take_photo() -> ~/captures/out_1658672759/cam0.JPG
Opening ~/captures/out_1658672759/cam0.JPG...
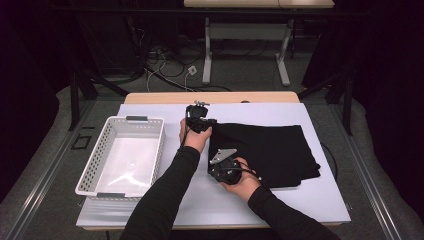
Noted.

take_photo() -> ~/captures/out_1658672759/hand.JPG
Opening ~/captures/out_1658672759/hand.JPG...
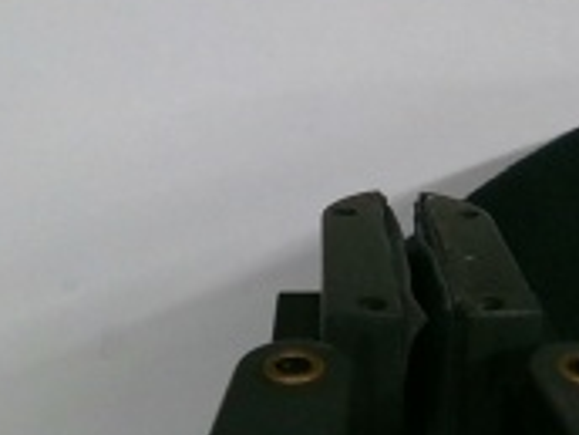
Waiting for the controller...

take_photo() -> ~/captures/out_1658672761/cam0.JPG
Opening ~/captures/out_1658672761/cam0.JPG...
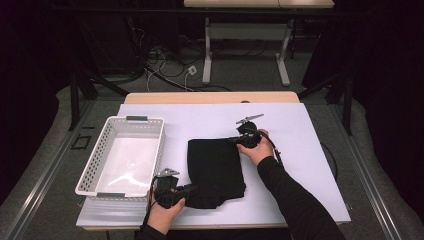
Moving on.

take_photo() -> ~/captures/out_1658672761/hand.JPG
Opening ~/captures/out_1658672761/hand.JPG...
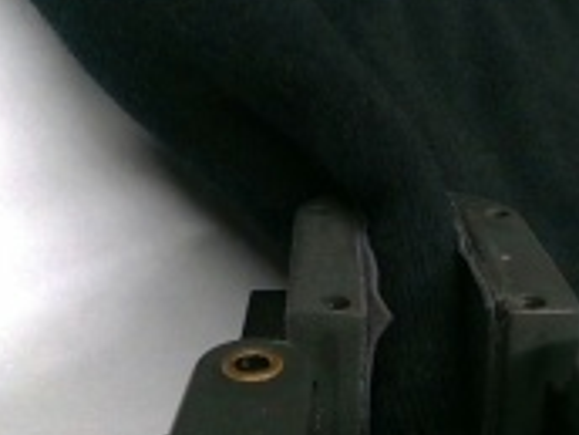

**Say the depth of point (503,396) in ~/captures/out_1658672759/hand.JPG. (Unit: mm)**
approximately 82 millimetres

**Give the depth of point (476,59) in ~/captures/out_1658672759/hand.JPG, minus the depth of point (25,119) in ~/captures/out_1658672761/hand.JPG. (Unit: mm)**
119 millimetres

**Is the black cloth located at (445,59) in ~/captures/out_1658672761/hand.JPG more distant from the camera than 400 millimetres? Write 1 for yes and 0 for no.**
0

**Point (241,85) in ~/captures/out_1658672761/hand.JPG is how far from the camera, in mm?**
approximately 112 millimetres

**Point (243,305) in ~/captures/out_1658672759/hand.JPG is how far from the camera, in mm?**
approximately 197 millimetres

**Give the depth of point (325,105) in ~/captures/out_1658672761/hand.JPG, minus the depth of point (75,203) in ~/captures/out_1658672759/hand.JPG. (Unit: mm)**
-96 millimetres

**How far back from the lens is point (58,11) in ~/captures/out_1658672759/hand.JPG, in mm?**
approximately 241 millimetres

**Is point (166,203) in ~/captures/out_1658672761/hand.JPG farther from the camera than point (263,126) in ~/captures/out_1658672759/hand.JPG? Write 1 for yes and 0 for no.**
0

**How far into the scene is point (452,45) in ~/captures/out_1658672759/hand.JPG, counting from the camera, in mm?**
approximately 261 millimetres

